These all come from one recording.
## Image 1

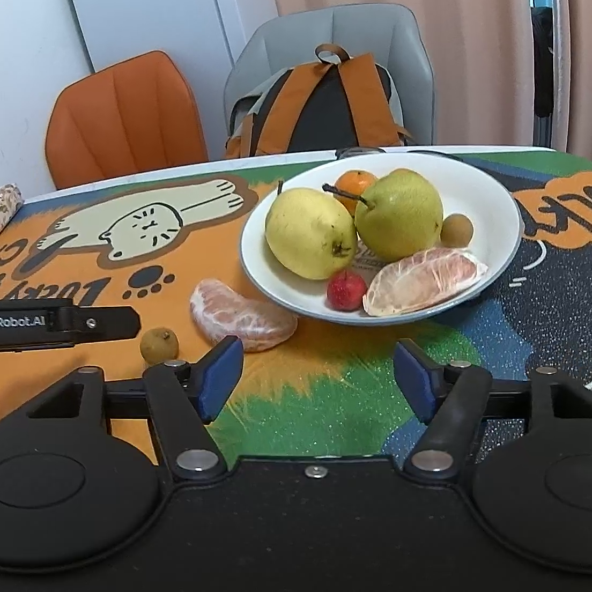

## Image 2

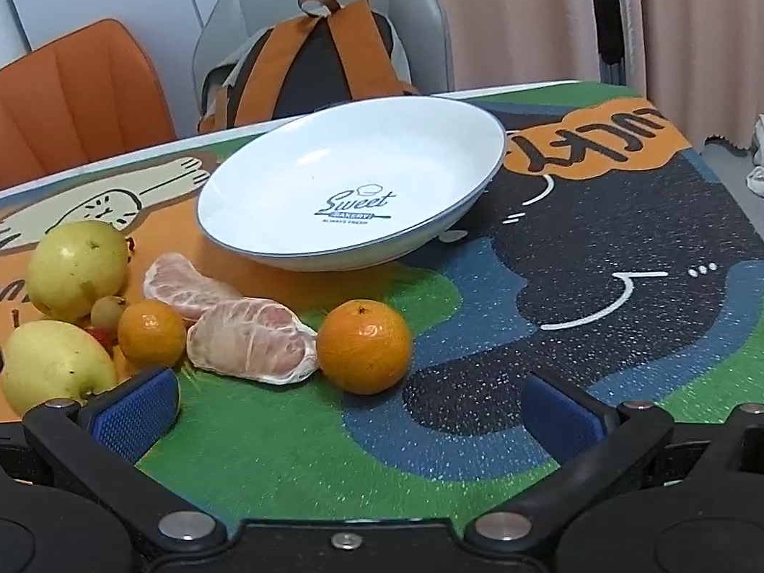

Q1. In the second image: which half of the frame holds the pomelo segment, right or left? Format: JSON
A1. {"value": "left"}

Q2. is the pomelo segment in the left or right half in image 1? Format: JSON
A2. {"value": "right"}

